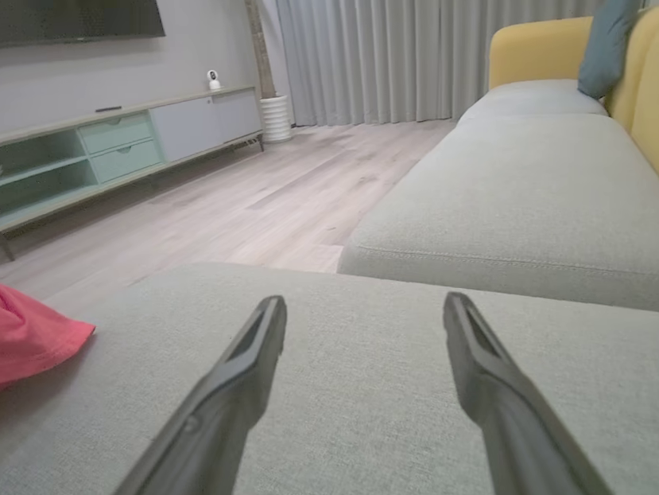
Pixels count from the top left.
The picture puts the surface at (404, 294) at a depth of 0.44 m.
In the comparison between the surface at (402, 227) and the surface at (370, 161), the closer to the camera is the surface at (402, 227).
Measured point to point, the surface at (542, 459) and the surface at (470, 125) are 1.44 m apart.
